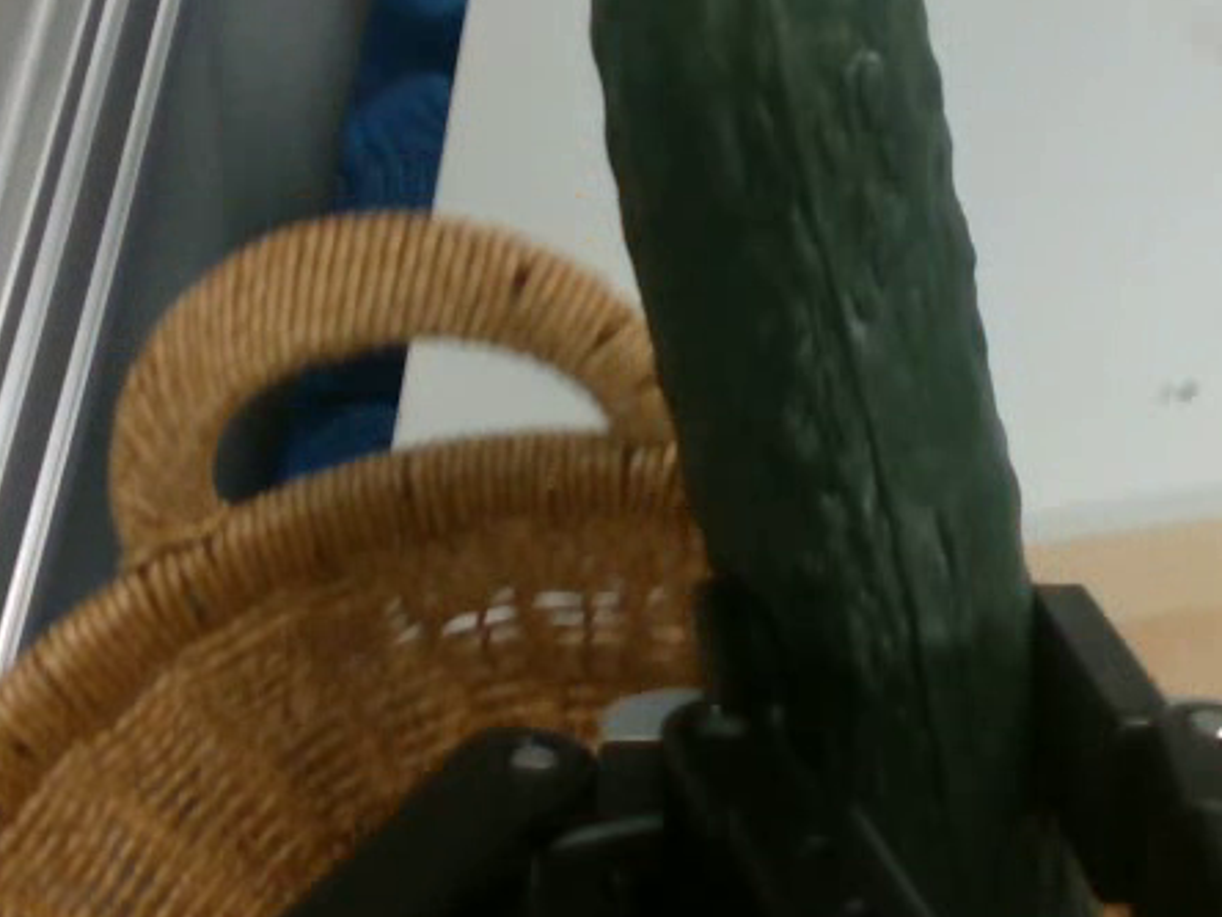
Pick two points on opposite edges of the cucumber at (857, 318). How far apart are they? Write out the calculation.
True span ≈ 3.0 cm
Edge pixels: (659, 356), (975, 296)
Span in pixels = √((975 − 659)² + (356 − 296)²) = 322 px
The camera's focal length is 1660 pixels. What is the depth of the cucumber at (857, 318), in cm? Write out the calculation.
Depth = focal length × true span / span in pixels = 1660 × 3.0 / 322 = 15.5 cm
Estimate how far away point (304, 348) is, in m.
0.276
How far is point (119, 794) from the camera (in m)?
0.337
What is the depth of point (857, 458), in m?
0.147
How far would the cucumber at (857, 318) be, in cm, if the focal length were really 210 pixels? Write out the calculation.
Depth = focal length × true span / span in pixels = 210 × 3.0 / 322 = 2.0 cm
